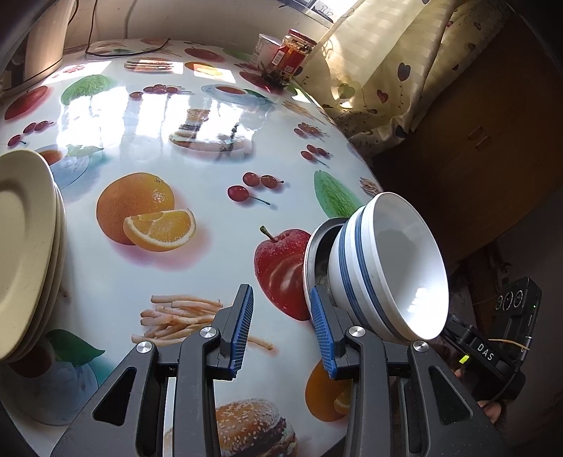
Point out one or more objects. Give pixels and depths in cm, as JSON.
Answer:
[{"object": "shallow stainless-steel dish", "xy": [312, 253], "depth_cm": 15.2}, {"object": "heart-patterned cream curtain", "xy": [379, 77], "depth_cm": 51.3}, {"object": "round table", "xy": [211, 116], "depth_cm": 22.8}, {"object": "red label", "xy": [291, 56], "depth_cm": 32.1}]

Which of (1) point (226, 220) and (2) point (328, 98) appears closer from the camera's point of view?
(1) point (226, 220)

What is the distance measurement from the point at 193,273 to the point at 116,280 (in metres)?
0.055

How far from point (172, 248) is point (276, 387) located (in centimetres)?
12.4

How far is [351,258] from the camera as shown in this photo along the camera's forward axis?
0.118m

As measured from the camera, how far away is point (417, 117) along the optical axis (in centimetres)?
75.6

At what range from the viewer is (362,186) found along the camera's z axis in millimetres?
326

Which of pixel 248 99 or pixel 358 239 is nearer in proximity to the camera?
pixel 358 239

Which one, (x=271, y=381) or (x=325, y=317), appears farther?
(x=271, y=381)

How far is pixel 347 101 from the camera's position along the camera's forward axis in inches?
20.38

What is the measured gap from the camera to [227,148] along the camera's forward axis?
0.701ft

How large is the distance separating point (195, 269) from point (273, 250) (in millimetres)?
68

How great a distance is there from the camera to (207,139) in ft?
0.673

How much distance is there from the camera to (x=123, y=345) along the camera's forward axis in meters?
0.092

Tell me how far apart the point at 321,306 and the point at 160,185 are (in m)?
0.150

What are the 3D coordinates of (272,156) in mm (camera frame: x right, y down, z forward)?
(-8, -94, 246)

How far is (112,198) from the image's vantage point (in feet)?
0.415

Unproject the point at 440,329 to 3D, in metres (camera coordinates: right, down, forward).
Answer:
(0.114, 0.067, 0.112)
